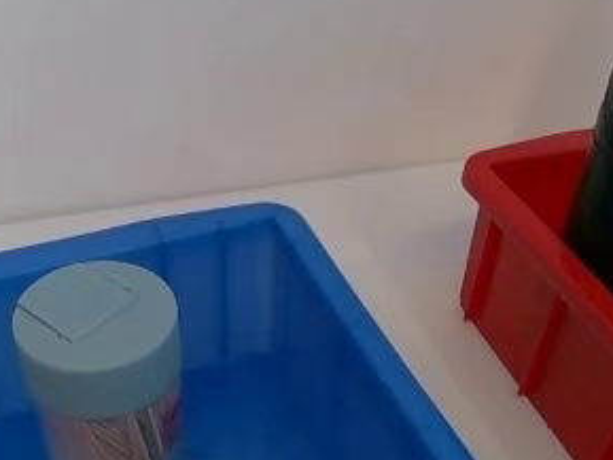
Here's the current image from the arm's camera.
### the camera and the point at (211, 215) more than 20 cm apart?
Yes.

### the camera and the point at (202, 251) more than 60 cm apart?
No.

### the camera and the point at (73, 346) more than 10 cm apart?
Yes.

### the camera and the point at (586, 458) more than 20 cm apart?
Yes.

